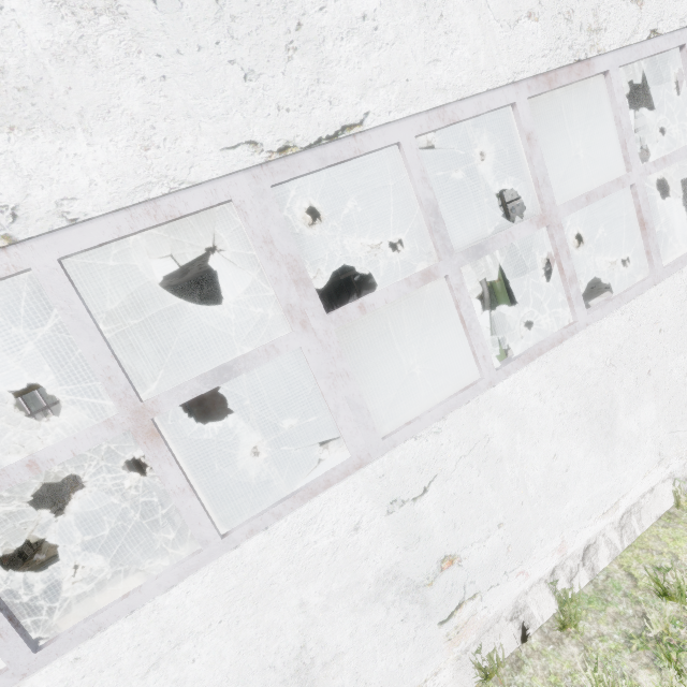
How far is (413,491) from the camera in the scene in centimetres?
307

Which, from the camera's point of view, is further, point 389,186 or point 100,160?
point 389,186

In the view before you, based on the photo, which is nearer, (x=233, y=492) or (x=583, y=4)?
(x=583, y=4)

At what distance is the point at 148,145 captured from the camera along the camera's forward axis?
7.36 ft

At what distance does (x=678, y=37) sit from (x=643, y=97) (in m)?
13.7

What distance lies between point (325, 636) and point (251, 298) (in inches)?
733

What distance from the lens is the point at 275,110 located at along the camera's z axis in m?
2.48

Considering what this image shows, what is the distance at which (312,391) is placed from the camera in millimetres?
14648

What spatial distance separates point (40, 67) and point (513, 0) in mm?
3758

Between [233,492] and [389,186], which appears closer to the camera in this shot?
[233,492]

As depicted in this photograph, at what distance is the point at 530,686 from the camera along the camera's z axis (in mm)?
3281

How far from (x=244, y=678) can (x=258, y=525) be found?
1.21 meters

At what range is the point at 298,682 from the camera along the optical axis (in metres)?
2.84

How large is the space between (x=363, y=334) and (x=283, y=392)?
4568 mm

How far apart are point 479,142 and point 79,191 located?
17.6 meters

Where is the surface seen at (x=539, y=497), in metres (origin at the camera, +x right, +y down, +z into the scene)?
(2.03, 1.60, 3.57)

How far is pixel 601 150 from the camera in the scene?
1933 cm

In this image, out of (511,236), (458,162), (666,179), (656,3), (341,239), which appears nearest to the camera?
(511,236)

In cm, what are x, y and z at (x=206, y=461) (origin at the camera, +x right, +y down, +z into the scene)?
(-330, 283, 828)

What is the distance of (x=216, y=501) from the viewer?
24.4ft

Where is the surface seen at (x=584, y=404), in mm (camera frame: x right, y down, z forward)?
(2588, 651, 3689)

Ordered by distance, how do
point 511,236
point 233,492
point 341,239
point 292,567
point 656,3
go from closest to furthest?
point 292,567
point 511,236
point 656,3
point 233,492
point 341,239

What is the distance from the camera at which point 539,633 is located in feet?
11.9
